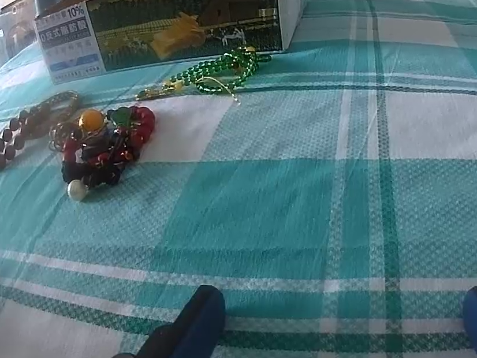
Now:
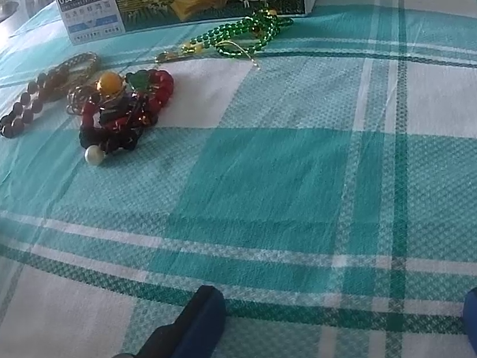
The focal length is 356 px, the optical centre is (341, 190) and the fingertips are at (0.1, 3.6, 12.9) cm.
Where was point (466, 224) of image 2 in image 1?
[457, 241]
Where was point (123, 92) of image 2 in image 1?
[105, 128]
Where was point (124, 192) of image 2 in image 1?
[107, 226]
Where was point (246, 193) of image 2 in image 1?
[232, 223]
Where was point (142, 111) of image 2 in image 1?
[124, 146]
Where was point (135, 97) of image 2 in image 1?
[117, 133]
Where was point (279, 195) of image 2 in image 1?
[266, 224]
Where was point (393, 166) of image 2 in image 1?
[379, 190]
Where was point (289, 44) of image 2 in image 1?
[268, 79]
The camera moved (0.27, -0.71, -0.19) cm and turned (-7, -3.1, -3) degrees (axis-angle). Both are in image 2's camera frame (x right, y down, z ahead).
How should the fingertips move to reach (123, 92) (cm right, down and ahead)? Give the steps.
Same point in image 1: (105, 128)
Lens distortion: too large to triangulate
Depth ≈ 19.3 cm
Right of the camera ≈ -14.2 cm
Down from the camera ≈ -6.4 cm
Offset = (right, down, depth) − fingertips = (-14.2, -6.4, 19.3) − (0.1, 3.6, 12.9) = (-14.3, -10.0, 6.4) cm
Between the fingers? no
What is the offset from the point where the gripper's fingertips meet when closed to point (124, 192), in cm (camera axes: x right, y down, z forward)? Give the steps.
Same point in image 1: (107, 226)
Lens distortion: too large to triangulate
Depth ≈ 15.1 cm
Right of the camera ≈ -10.6 cm
Down from the camera ≈ 0.0 cm
Offset = (right, down, depth) − fingertips = (-10.6, 0.0, 15.1) − (0.1, 3.6, 12.9) = (-10.7, -3.6, 2.2) cm
Between the fingers? no
